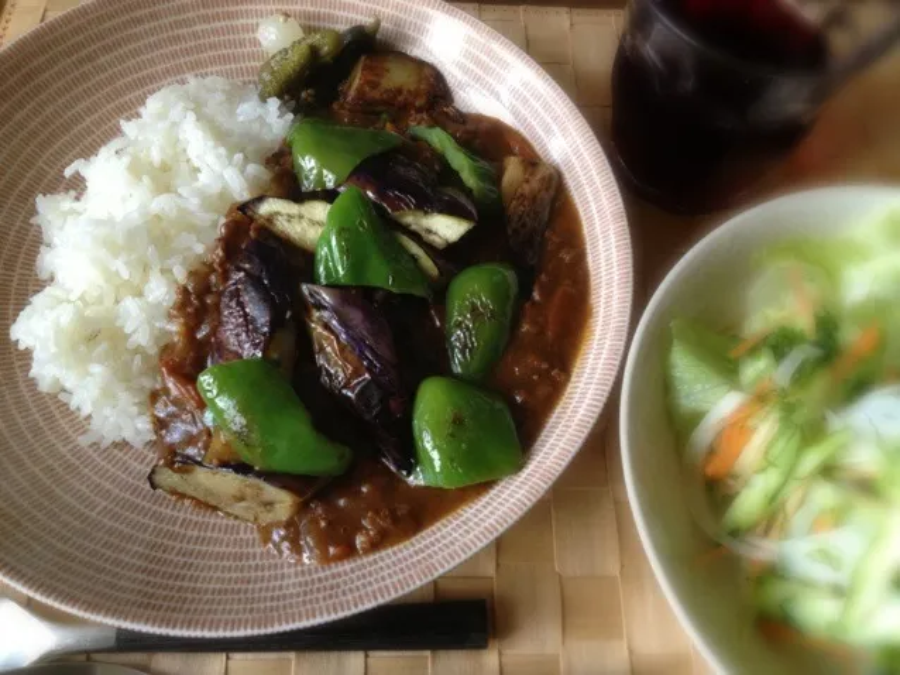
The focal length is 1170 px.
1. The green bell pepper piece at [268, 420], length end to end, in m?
~0.054 m
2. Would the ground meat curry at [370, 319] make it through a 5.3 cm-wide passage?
no
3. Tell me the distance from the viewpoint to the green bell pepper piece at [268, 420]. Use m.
~0.375 m
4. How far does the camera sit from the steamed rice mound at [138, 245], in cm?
~42.5 cm
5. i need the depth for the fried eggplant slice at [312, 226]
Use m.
~0.414 m
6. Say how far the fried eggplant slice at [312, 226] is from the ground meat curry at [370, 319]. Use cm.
~4.6 cm
